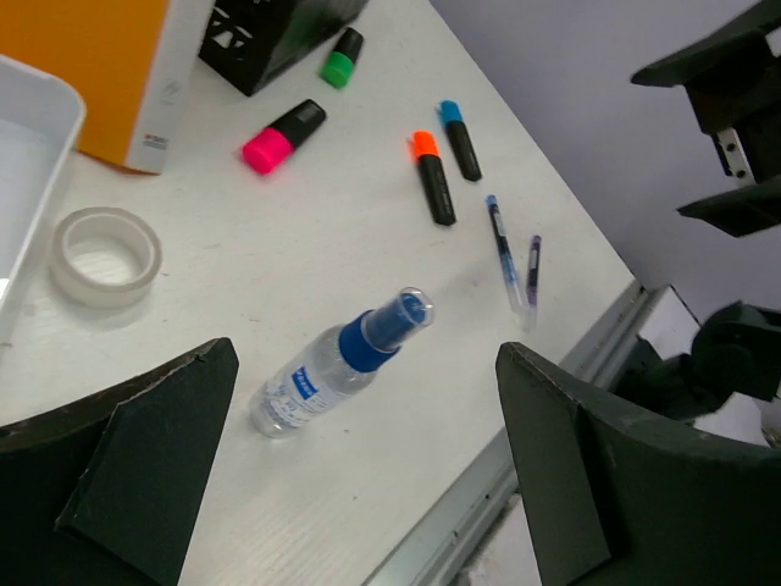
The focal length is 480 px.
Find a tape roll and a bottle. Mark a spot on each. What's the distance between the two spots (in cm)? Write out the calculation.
Tape roll: pixel (115, 225), depth ~ 25.5 cm
Bottle: pixel (337, 365), depth ~ 20.2 cm
Gap in the image plane ~ 14.1 cm
Depth gap = 25.5 - 20.2 = 5.3 cm
Distance = sqrt(gap in the image plane**2 + depth gap**2) = sqrt(14.1**2 + 5.3**2) = 15.1 cm
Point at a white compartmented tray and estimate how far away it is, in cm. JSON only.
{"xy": [42, 110], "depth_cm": 24.6}
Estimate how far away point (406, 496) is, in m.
0.293
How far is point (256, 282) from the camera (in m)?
0.303
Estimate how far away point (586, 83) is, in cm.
68.3
